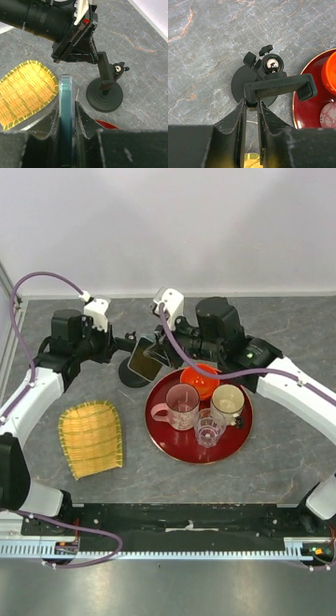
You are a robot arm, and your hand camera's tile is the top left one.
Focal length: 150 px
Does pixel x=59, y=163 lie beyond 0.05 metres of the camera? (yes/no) Yes
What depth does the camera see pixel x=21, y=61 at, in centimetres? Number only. 50.3
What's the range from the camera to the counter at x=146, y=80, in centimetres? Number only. 49.5
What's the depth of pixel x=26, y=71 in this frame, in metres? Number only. 0.467
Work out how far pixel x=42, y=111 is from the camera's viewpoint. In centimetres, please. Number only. 43.7
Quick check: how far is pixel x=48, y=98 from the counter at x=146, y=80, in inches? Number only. 12.5
